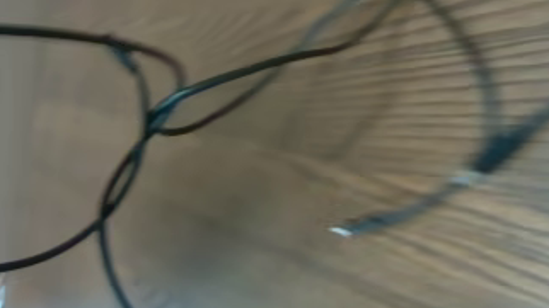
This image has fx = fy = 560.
point [193, 206] or point [382, 96] nearer camera	Point [382, 96]
point [40, 279] or point [362, 162] nearer camera	Point [362, 162]
point [309, 43] or point [58, 271] nearer camera	Point [309, 43]
distance camera to point [507, 113]	295 mm
